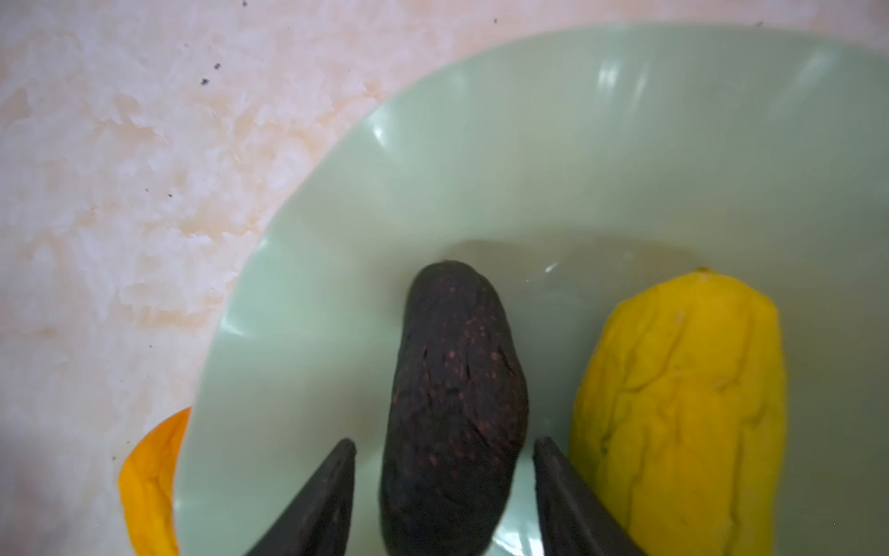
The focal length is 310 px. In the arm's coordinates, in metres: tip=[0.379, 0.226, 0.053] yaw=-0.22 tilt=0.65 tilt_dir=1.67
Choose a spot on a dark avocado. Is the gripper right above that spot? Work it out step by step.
Dark avocado: at (457, 399)
Where the gripper would land: (438, 456)
Offset right in the picture ≈ 0.009 m
Offset up in the picture ≈ 0.019 m
Picture right, in the arm's axes = (cos(yaw), sin(yaw)) = (cos(-0.22), sin(-0.22)) = (0.976, -0.218)
Picture up, in the arm's axes = (-sin(yaw), cos(yaw)) = (0.218, 0.976)
Move = offset right × picture right + offset up × picture up = 0.009 × (0.976, -0.218) + 0.019 × (0.218, 0.976) = (0.013, 0.017) m
Target = tip + move = (0.379, 0.226) + (0.013, 0.017) = (0.392, 0.243) m
Length of the move = √(0.013² + 0.017²) = 0.021 m
Lined up (within 0.02 m)? 0.021 ≥ 0.02, so no
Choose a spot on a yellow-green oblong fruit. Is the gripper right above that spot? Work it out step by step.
Yellow-green oblong fruit: at (684, 408)
Where the gripper would land: (438, 456)
Offset right in the picture ≈ 0.065 m
Offset up in the picture ≈ 0.017 m
Picture right, in the arm's axes = (cos(yaw), sin(yaw)) = (cos(-0.22), sin(-0.22)) = (0.976, -0.218)
Picture up, in the arm's axes = (-sin(yaw), cos(yaw)) = (0.218, 0.976)
Move = offset right × picture right + offset up × picture up = 0.065 × (0.976, -0.218) + 0.017 × (0.218, 0.976) = (0.067, 0.002) m
Target = tip + move = (0.379, 0.226) + (0.067, 0.002) = (0.446, 0.228) m
Length of the move = √(0.067² + 0.002²) = 0.067 m
Lined up (within 0.02 m)? 0.067 ≥ 0.02, so no
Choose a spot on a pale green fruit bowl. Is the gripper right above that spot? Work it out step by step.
Pale green fruit bowl: at (529, 144)
Where the gripper would land: (438, 456)
Offset right in the picture ≈ 0.030 m
Offset up in the picture ≈ 0.086 m
Picture right, in the arm's axes = (cos(yaw), sin(yaw)) = (cos(-0.22), sin(-0.22)) = (0.976, -0.218)
Picture up, in the arm's axes = (-sin(yaw), cos(yaw)) = (0.218, 0.976)
Move = offset right × picture right + offset up × picture up = 0.030 × (0.976, -0.218) + 0.086 × (0.218, 0.976) = (0.048, 0.077) m
Target = tip + move = (0.379, 0.226) + (0.048, 0.077) = (0.427, 0.303) m
Length of the move = √(0.048² + 0.077²) = 0.091 m
Lined up (within 0.02 m)? 0.091 ≥ 0.02, so no
